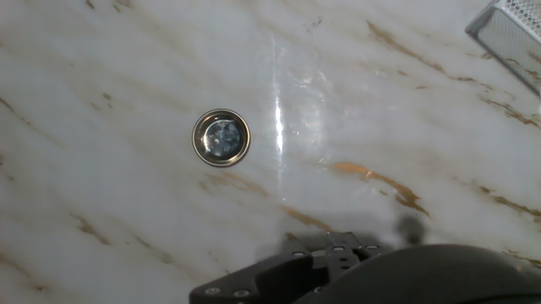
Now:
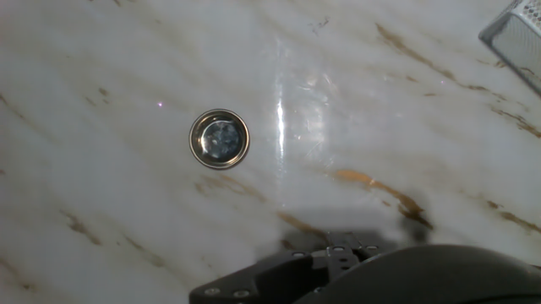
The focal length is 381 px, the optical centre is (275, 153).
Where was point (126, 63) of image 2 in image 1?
[127, 68]
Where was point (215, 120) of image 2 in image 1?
[216, 119]
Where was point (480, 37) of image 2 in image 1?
[467, 31]
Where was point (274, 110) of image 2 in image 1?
[272, 108]
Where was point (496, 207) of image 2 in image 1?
[488, 192]
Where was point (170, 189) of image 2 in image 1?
[175, 188]
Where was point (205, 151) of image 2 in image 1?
[208, 150]
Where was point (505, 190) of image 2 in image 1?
[496, 176]
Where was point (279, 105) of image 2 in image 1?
[277, 104]
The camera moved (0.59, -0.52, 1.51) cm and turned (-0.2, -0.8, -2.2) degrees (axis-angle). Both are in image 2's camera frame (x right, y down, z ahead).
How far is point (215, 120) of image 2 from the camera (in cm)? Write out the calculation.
Same point in image 1: (216, 119)
Lens distortion: small
Corrected for the turn = (216, 119) rotated by (0.2, 0.8, 2.2) degrees = (223, 116)
Shift in x = 223 - 215 = 8 px, too small to triangulate
Depth ~ 39.8 cm
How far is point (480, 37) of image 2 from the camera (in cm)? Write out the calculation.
Same point in image 1: (467, 31)
Lens distortion: small
Corrected for the turn = (467, 31) rotated by (0.2, 0.8, 2.2) degrees = (479, 36)
Shift in x = 479 - 480 = -1 px, too small to triangulate
Depth ~ 38.9 cm
